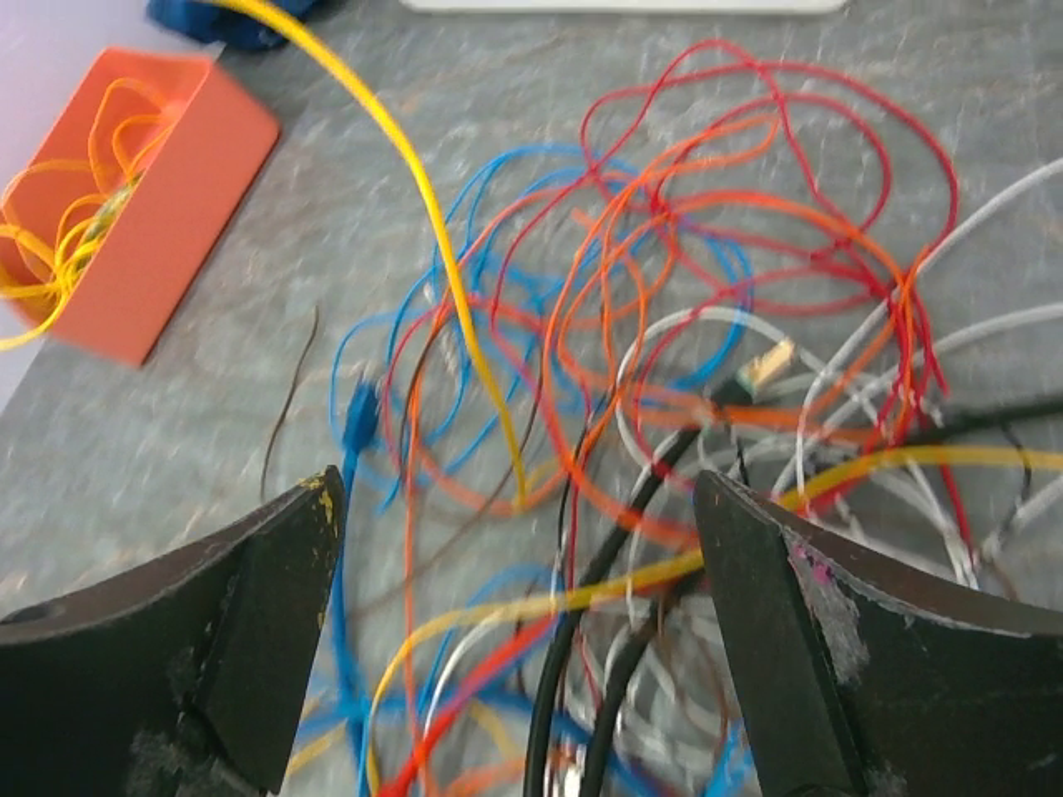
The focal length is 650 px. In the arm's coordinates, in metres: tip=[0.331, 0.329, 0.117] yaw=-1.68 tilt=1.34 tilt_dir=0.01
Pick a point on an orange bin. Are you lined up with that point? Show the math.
Orange bin: pixel (196, 175)
Going straight down, the gripper lands at: (642, 563)
Error right in the picture: about -0.259 m
Error up in the picture: about 0.262 m
Picture right, in the arm's axes = (cos(yaw), sin(yaw)) = (cos(-1.68), sin(-1.68)) = (-0.109, -0.994)
Picture up, in the arm's axes = (-sin(yaw), cos(yaw)) = (0.994, -0.109)
Move = error right * picture right + error up * picture up = -0.259 * (-0.109, -0.994) + 0.262 * (0.994, -0.109) = (0.289, 0.229) m
Goal = tip + move = (0.331, 0.329) + (0.289, 0.229) = (0.620, 0.558) m
Distance to move = sqrt(0.289^2 + 0.229^2) = 0.369 m
Lined up (within 0.02 m)? 0.369 >= 0.02, so no
